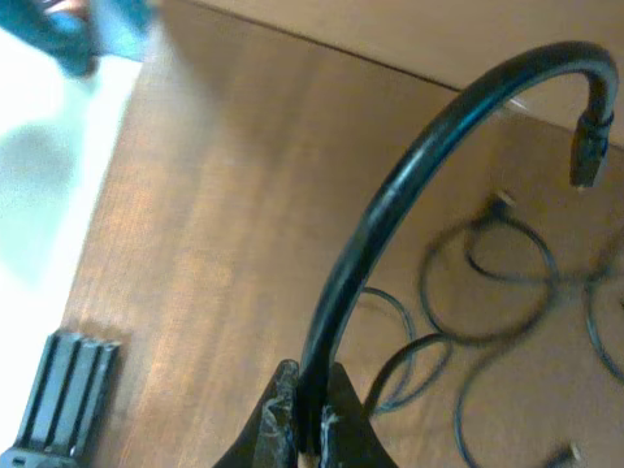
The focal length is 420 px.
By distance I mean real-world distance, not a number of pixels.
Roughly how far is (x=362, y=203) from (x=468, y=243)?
0.426 ft

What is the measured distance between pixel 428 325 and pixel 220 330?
0.223 metres

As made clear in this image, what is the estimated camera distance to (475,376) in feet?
1.530

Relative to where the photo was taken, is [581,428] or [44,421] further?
[581,428]

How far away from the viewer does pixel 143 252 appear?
1.391 ft

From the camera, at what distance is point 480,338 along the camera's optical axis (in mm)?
468

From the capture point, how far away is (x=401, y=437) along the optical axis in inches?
17.85

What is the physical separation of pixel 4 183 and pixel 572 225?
854 mm

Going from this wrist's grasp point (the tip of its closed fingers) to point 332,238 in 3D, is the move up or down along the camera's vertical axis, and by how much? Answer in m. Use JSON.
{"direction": "up", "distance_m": 0.029}

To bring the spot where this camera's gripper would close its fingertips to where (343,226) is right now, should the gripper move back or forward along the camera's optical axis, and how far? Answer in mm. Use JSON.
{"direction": "forward", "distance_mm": 355}

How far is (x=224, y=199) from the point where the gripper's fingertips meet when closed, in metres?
0.359

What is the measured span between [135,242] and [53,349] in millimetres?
122

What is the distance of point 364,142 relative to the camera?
45.5 cm

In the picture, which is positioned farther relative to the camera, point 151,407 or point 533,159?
point 533,159

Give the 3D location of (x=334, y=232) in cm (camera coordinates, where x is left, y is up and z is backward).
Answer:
(-2.4, 0.2, -44.9)

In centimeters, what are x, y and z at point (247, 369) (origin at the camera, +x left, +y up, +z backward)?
(6.6, -14.0, -43.4)

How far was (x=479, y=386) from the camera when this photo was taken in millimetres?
467

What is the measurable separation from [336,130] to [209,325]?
242 millimetres

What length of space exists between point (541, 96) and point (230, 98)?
34.1 centimetres

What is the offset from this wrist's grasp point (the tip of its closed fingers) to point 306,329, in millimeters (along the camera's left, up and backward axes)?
(7, -66, -347)

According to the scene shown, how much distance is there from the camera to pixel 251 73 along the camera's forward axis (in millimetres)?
441

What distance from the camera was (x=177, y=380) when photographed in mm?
425

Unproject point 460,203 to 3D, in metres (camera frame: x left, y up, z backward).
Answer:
(-0.166, 0.034, -0.468)

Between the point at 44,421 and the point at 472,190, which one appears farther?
the point at 472,190

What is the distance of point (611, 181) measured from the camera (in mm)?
493
